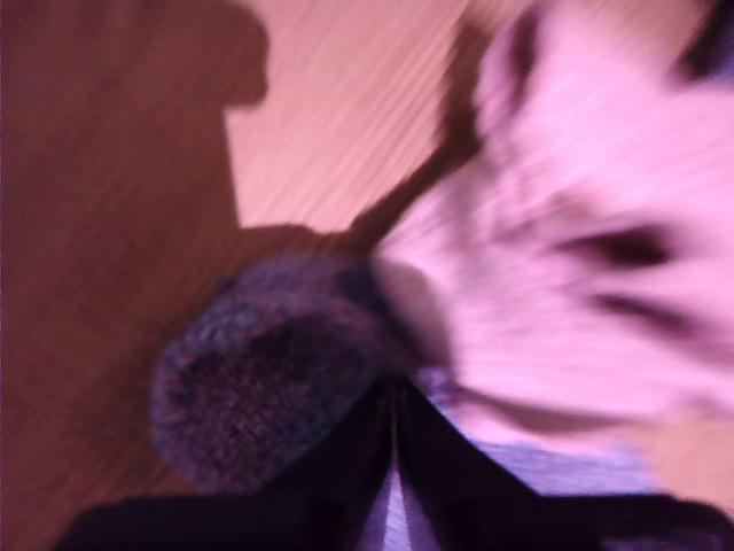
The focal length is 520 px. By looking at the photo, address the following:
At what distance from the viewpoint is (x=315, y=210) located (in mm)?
156

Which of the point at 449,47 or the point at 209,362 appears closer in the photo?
the point at 209,362

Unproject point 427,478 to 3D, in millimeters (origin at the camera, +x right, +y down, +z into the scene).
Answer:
(9, 32, 85)

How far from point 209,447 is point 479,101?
13.3 cm

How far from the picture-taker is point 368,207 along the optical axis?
161 millimetres

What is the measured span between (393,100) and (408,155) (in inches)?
0.70

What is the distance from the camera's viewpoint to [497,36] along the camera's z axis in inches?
6.87

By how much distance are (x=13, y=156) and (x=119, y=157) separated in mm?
25

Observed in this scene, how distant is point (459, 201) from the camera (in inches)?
5.73

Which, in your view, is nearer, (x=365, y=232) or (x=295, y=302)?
(x=295, y=302)

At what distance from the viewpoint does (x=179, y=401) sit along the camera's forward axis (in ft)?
0.42

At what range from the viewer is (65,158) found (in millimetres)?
137

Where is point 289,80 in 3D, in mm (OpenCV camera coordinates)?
(-25, -59, 154)

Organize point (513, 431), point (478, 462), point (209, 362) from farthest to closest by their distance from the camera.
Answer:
1. point (513, 431)
2. point (209, 362)
3. point (478, 462)

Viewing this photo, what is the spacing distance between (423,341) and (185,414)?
0.209 ft

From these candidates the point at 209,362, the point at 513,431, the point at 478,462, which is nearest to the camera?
the point at 478,462

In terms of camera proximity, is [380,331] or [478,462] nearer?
[478,462]

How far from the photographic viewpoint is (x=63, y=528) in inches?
5.31

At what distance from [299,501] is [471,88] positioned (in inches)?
5.88

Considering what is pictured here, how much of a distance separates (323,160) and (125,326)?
0.239 ft

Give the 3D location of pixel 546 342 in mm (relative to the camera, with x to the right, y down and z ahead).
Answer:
(48, 17, 145)

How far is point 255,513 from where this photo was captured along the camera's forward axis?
5.6 cm

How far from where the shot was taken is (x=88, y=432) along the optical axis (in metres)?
0.14
